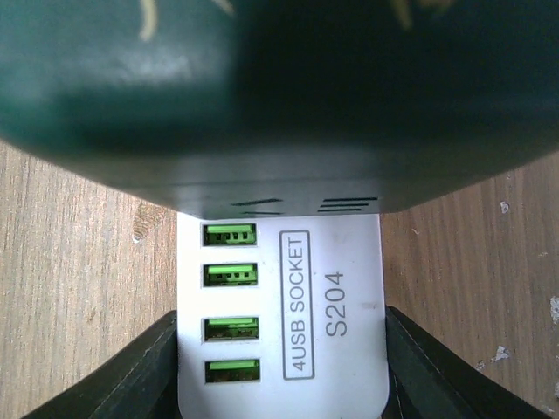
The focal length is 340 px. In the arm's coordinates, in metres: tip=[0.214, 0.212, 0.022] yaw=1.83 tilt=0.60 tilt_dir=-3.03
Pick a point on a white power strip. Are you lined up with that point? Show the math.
White power strip: at (282, 336)
Spot straight below the gripper: (282, 328)
Offset right in the image: about -0.002 m
Offset up in the image: about 0.001 m
Image right, in the arm's axes = (cos(yaw), sin(yaw)) = (cos(1.83), sin(1.83)) = (-0.256, 0.967)
Image up, in the arm's axes = (-sin(yaw), cos(yaw)) = (-0.967, -0.256)
Move = offset right * image right + offset up * image up = -0.002 * (-0.256, 0.967) + 0.001 * (-0.967, -0.256) = (0.000, -0.002) m
Goal = tip + move = (0.214, 0.212) + (0.000, -0.002) = (0.214, 0.210) m
Distance to move = sqrt(0.000^2 + (-0.002)^2) = 0.002 m
Lined up (within 0.02 m)? 0.002 < 0.02, so yes
